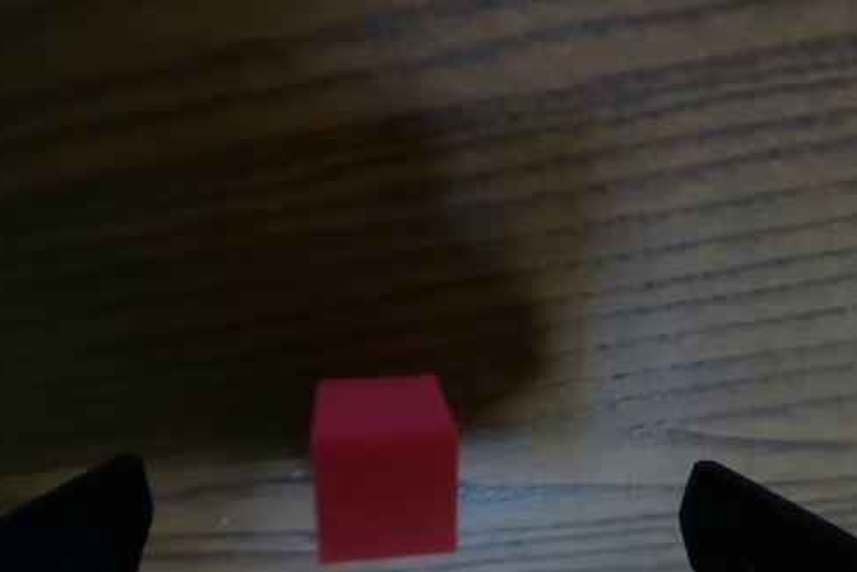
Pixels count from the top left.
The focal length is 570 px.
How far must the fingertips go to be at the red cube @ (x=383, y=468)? 7mm.
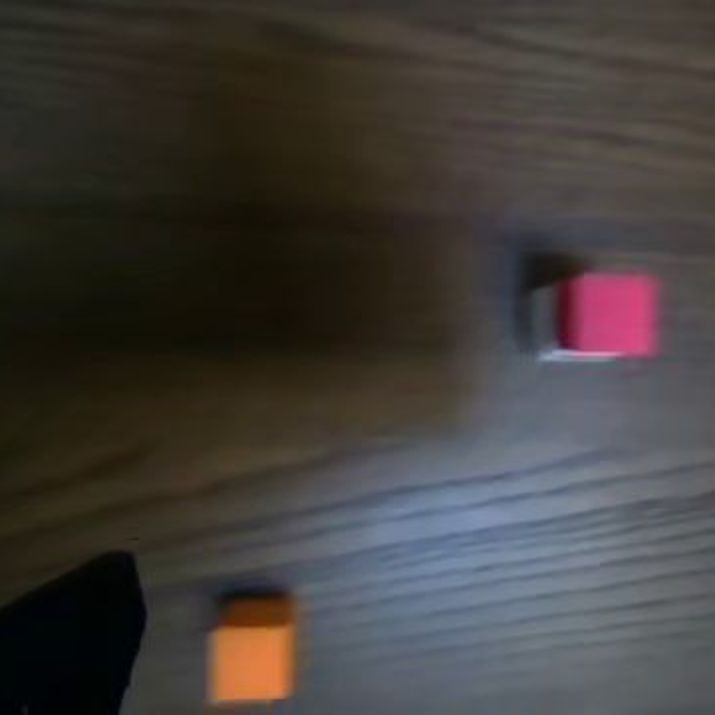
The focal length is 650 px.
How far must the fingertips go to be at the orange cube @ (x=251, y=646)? 158mm.
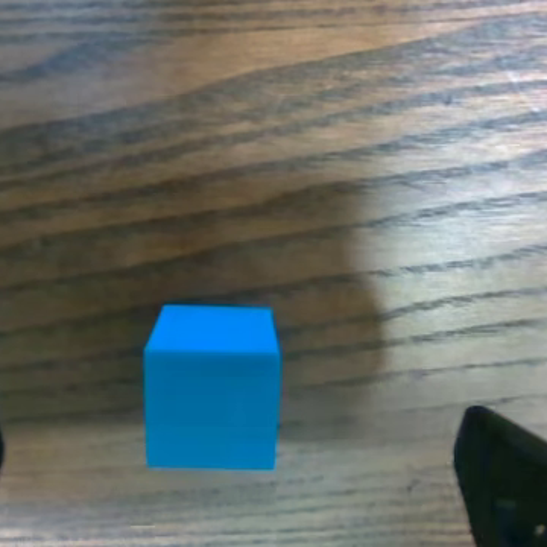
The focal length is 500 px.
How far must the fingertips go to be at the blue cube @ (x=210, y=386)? 12mm.
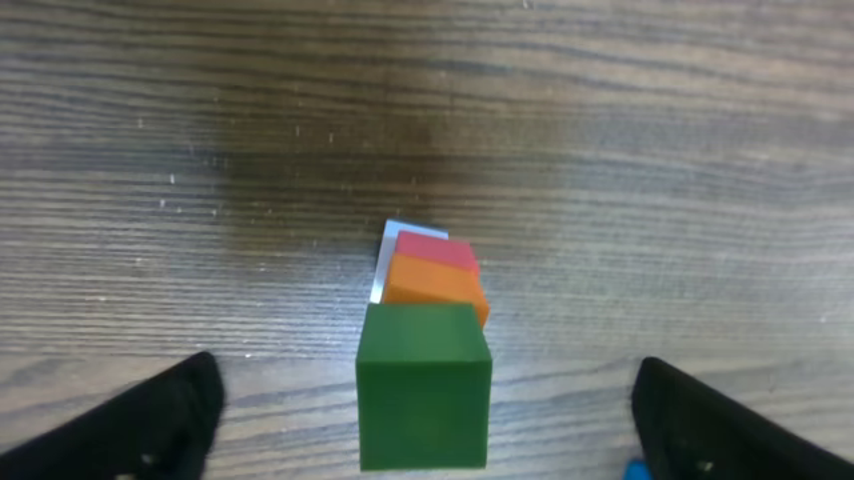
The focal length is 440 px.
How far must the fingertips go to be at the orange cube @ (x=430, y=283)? 29mm.
